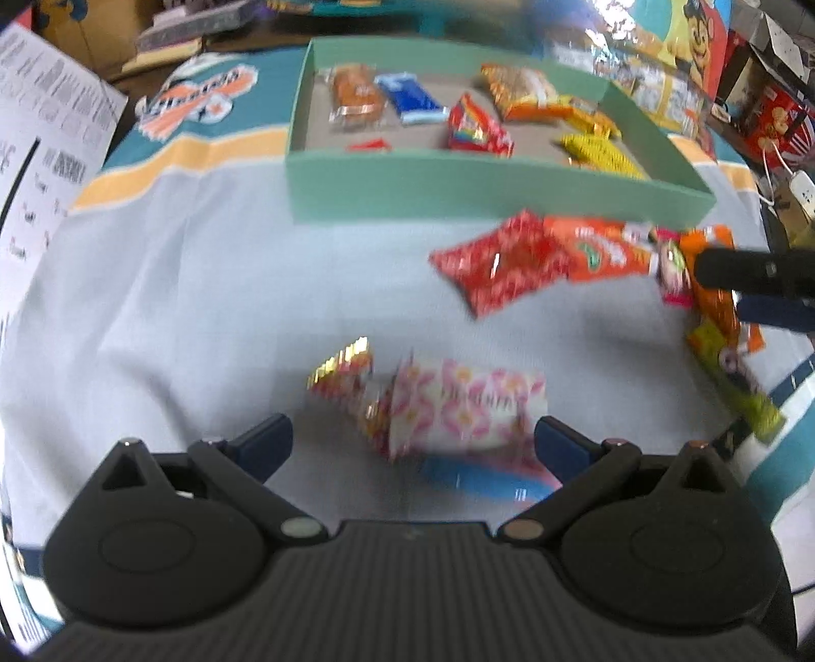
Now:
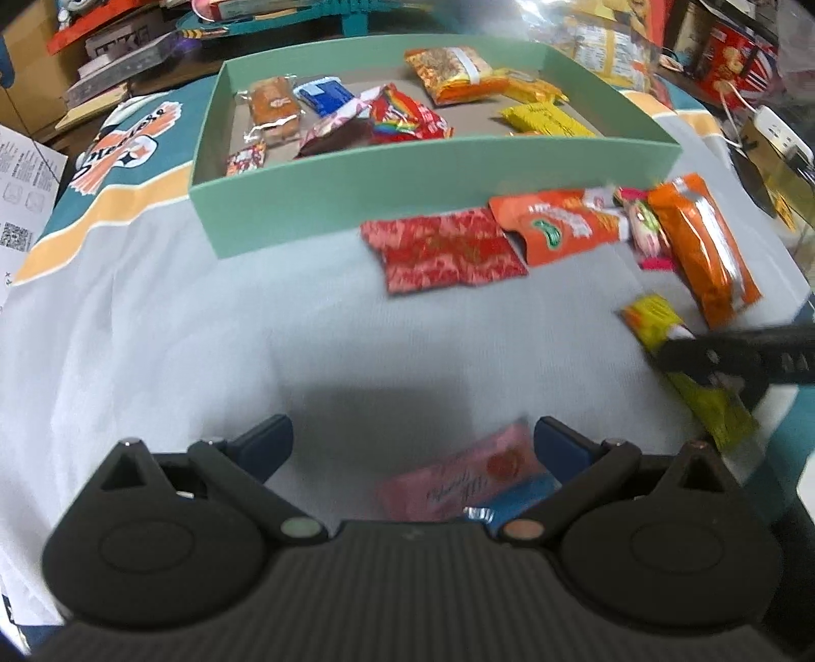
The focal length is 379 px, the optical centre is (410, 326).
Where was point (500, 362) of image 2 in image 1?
[536, 359]
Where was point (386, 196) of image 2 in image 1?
[458, 198]
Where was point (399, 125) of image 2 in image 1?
[472, 136]
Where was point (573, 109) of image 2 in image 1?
[625, 145]
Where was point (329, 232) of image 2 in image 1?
[400, 220]
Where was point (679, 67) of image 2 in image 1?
[727, 118]
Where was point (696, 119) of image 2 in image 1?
[735, 172]
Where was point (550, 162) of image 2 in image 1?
[601, 194]
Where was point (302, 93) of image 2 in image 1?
[381, 85]
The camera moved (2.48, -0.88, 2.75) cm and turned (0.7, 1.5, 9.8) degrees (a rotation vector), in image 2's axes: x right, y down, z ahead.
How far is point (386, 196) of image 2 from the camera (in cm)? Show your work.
Same point in image 1: (458, 198)
Lens distortion: small
Without the rotation = (458, 198) rotated by (-0.7, -1.5, -9.8) degrees = (426, 198)
Disparity in x = 426 - 386 = 40 px
Pixels from centre = 426 - 410 = 16 px
Depth = (focal length * move right - pixels from centre * move ahead) / disparity = (379 * 2.48 - 16 * 2.75) / 40 = (939.92 - 44) / 40 = 895.92 / 40 = 22.4 cm
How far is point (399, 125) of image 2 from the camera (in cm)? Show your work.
Same point in image 1: (472, 136)
Lens distortion: too large to triangulate
Depth by eye ≈ 22.9 cm
